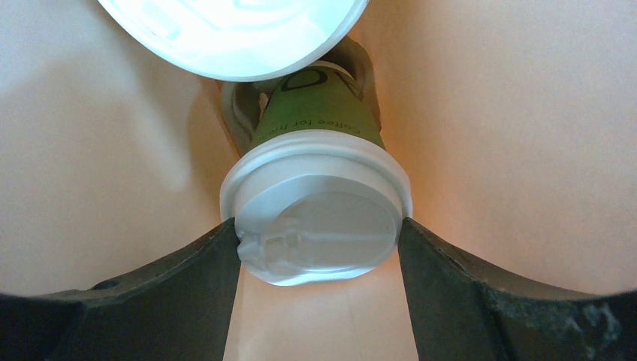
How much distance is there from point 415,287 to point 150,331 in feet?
0.29

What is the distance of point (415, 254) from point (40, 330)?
10.5 cm

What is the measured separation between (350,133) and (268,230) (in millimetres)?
53

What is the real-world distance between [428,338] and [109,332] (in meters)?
0.09

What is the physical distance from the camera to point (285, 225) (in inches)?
5.15

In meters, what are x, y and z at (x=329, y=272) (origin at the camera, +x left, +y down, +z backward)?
(-0.003, 0.038, -0.141)

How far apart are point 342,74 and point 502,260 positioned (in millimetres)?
140

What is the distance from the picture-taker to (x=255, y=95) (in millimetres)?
217

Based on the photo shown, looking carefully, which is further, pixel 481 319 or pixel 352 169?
pixel 352 169

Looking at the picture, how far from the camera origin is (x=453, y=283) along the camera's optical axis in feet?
0.28

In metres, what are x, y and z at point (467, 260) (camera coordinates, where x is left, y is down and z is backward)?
(-0.042, 0.022, -0.093)

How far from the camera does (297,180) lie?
0.393 feet

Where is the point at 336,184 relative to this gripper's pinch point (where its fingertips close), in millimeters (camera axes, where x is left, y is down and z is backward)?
(-6, -18, 29)

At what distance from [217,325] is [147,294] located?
0.05 metres

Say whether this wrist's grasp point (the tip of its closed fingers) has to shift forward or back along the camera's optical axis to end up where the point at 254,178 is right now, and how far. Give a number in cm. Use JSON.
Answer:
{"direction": "back", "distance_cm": 2.1}

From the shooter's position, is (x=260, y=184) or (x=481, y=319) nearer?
(x=481, y=319)

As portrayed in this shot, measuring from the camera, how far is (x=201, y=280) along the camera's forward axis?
98 mm

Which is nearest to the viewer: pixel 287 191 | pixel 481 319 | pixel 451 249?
pixel 481 319

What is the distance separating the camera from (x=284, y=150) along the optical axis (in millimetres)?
124

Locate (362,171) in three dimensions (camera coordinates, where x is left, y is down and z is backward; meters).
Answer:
(-0.015, -0.005, -0.124)

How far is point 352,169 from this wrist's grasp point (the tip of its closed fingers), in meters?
0.04

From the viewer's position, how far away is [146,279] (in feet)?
0.26

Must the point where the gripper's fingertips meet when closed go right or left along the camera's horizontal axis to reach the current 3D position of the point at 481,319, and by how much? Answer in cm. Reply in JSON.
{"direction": "right", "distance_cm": 3.6}

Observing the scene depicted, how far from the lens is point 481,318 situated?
70 mm

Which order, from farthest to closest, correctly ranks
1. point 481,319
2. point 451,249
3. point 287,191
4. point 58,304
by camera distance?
point 287,191
point 451,249
point 481,319
point 58,304

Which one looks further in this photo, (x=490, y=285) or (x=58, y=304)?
(x=490, y=285)

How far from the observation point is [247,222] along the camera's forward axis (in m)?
0.13
